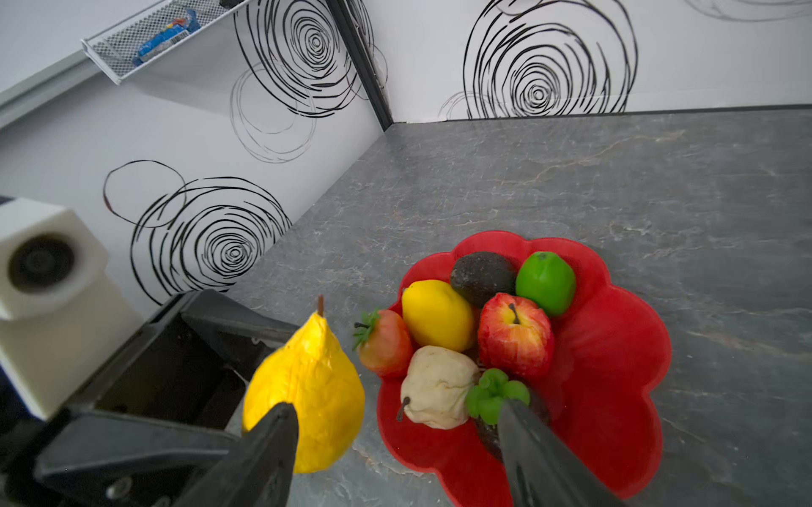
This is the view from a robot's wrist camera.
the yellow pear seen at <308, 385> left/right of gripper: left
the strawberry seen at <382, 344> forward separation from the jaw tips along the tool axis: 0.136m
sideways move to the strawberry seen at <382, 344>: left by 0.011m
the yellow pear seen at <308, 385> ahead of fingertips along the tool axis: 0.021m
